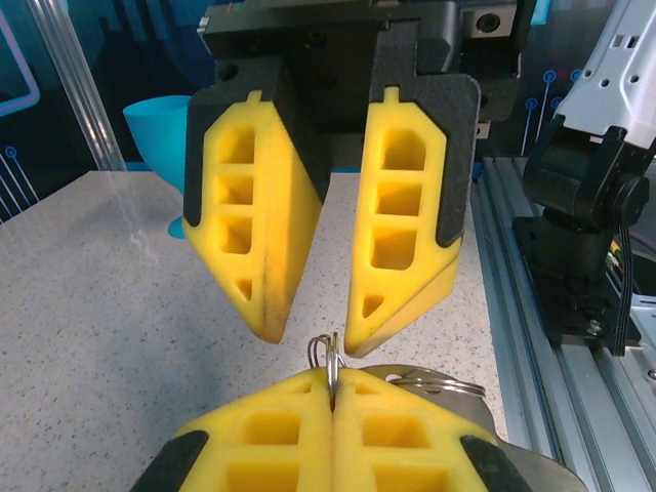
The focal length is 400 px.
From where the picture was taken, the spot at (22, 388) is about 34.3 cm away.
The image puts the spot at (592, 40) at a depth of 55.5 cm.
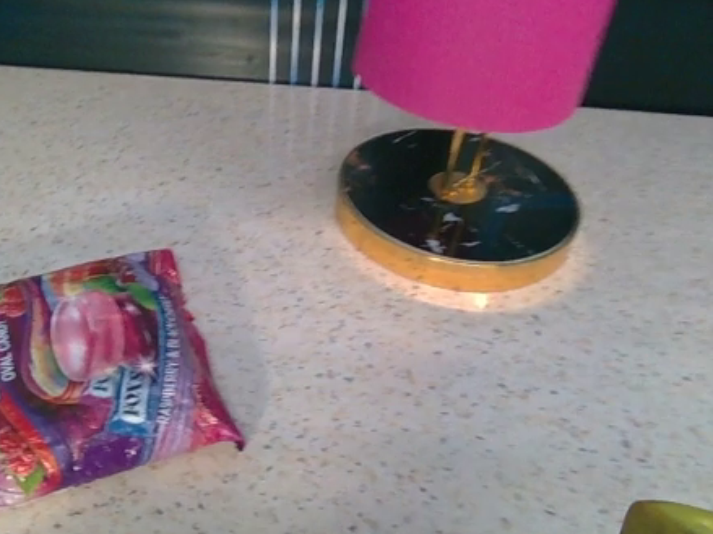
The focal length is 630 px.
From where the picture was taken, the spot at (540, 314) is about 36.7 cm away.
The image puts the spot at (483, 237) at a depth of 38.2 cm.
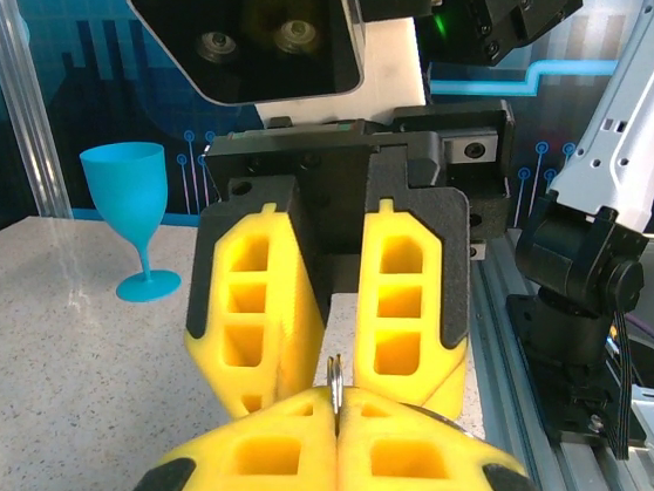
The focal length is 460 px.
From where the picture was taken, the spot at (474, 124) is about 13.3 cm away.
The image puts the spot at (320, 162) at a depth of 13.2 cm.
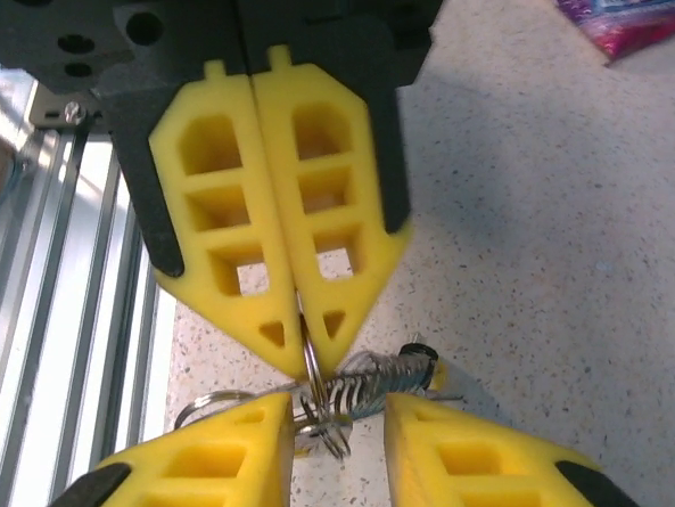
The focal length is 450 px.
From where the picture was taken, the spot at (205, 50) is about 8.0 cm away.
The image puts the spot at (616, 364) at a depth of 27.5 cm.
